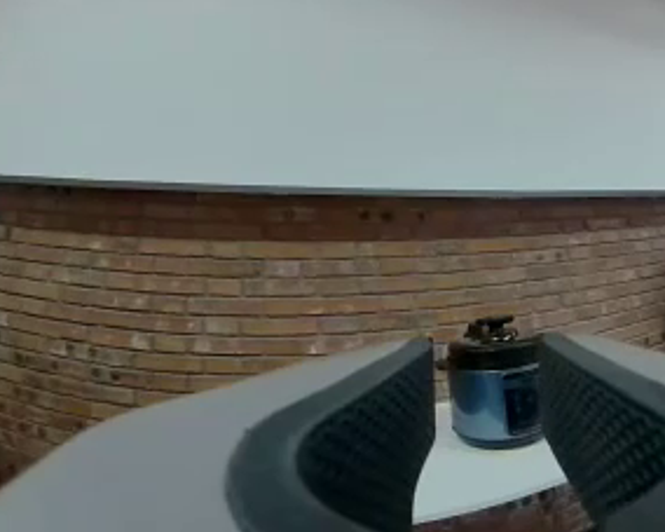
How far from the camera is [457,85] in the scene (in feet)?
3.56

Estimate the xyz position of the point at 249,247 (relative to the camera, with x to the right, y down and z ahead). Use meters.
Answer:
(-0.260, -0.054, 1.200)

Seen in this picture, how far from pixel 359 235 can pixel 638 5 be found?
2069 mm

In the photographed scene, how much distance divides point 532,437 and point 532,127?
100.7 cm

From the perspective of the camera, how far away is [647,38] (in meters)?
1.09

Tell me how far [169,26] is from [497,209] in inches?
53.64

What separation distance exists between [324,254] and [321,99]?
0.49m

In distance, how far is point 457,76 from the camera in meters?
1.09

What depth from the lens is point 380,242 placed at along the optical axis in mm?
1182

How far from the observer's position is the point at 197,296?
1.19 metres

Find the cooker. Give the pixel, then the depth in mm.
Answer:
(495,387), 692 mm

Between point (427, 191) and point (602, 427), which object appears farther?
point (427, 191)

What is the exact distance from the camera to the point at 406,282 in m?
1.16

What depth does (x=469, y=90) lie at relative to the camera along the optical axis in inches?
42.69

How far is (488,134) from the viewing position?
1065 millimetres

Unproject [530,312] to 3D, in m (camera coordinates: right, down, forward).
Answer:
(0.659, 0.196, 1.129)

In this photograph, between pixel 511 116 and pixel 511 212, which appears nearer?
pixel 511 116
